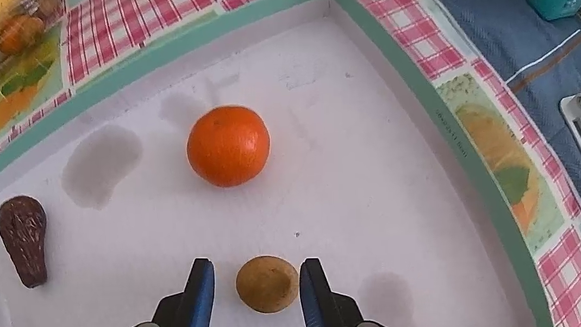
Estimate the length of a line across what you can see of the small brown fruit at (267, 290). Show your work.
True span ≈ 2.5 cm
Opposite edges: (267, 255), (267, 313)
Span in the image = 313 − 255 = 58 px
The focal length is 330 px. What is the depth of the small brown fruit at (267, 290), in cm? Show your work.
Depth = focal length × true span / span in the image = 330 × 2.5 / 58 = 14.2 cm
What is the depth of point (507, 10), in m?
0.183
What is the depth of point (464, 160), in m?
0.137
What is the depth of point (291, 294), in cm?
13.5
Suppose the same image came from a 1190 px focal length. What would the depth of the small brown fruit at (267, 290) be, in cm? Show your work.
Depth = focal length × true span / span in the image = 1190 × 2.5 / 58 = 51.3 cm
